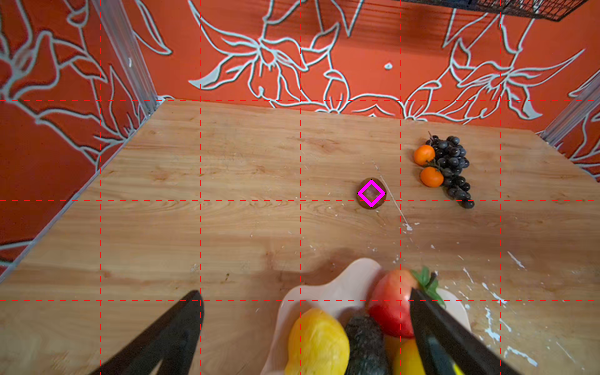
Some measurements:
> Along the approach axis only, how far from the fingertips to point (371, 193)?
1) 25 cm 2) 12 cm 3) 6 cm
1) 25 cm
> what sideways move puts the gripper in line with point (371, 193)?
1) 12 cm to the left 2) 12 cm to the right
2) 12 cm to the right
